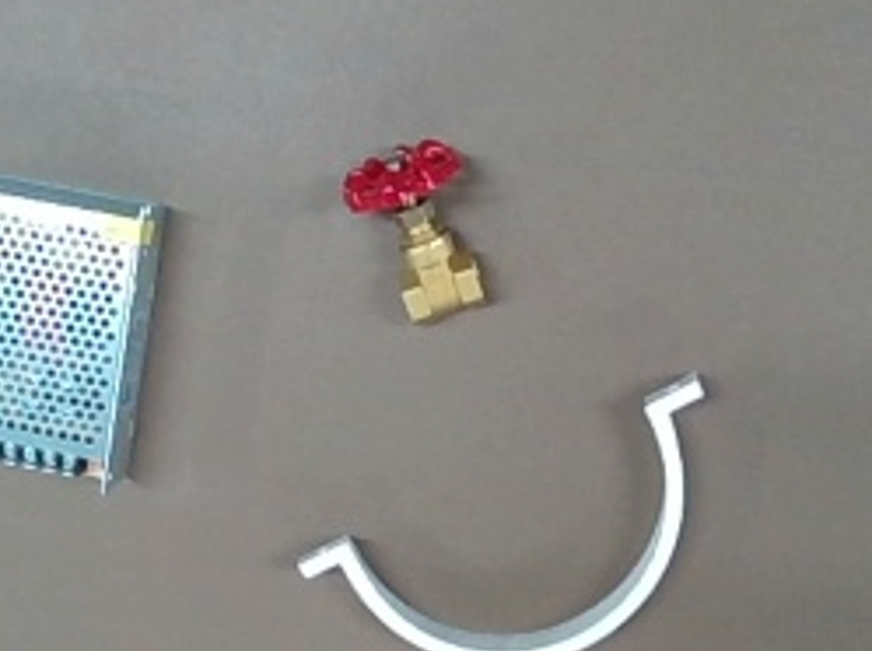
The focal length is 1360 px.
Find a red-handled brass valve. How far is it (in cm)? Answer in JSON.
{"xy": [397, 183], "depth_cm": 56.4}
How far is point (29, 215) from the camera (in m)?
0.59
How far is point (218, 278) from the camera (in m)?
0.62
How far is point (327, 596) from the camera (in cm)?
65.0
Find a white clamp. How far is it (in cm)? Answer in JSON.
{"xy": [569, 638], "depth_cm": 62.0}
